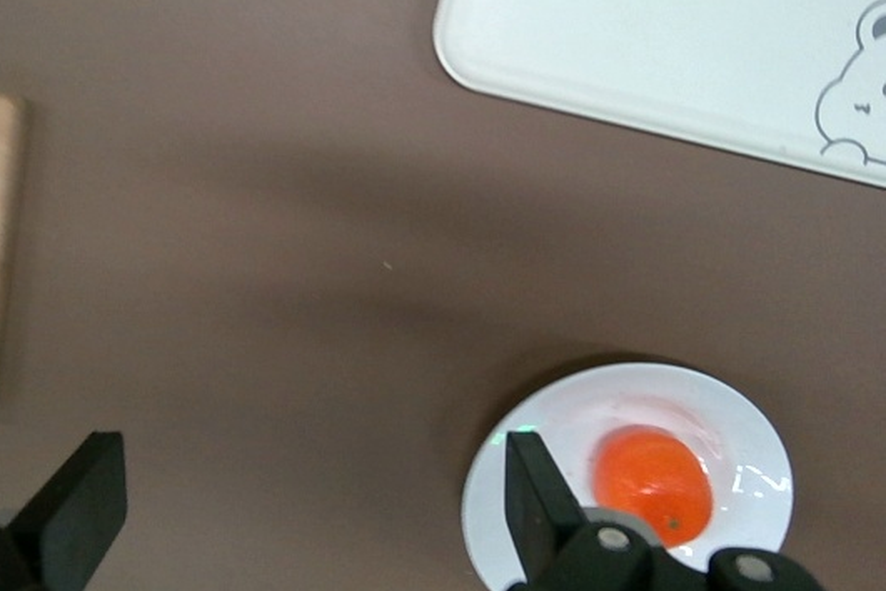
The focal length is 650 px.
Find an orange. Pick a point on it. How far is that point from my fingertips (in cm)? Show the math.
Where the fingertips would meet: at (316, 445), depth ≈ 16.4 cm
Orange: at (649, 476), depth ≈ 43.3 cm
Forward = object depth − fingertip depth = 43.3 − 16.4 = 26.9 cm
Right of the fingertips ≈ 20.8 cm
Down from the fingertips ≈ 12.4 cm
Distance = √(forward² + right² + down²) = √(26.9² + 20.8² + 12.4²) = 36.2 cm
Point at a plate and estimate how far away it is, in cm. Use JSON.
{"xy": [591, 403], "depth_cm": 44.9}
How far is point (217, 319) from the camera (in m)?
0.45
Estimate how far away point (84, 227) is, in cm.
43.3
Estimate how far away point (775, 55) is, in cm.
39.9
